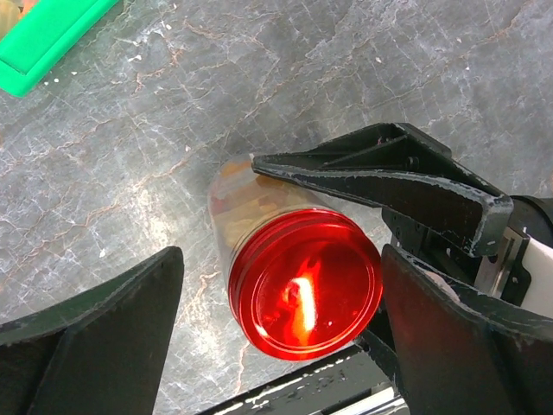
Where along the depth axis is the red lid at (305, 289), counting from the camera? Measure in inches. Number only.
5.8
Determine the physical width of the red lid at (305, 289). Measure in inches. Number only.
2.4
what is distance between the green bin at (13, 64) and the red lid at (305, 289)
Measure in inches. Number only.
8.9
